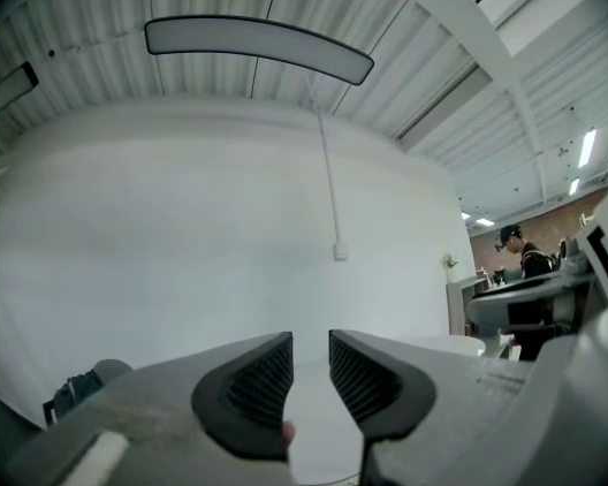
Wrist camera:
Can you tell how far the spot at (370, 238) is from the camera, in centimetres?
about 106.2 cm
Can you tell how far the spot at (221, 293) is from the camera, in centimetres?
about 70.8 cm
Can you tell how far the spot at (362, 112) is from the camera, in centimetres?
about 127.0 cm
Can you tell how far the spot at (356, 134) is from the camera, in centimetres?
about 133.4 cm
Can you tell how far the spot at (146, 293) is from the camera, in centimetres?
about 58.9 cm
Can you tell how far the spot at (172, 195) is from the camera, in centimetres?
about 72.7 cm
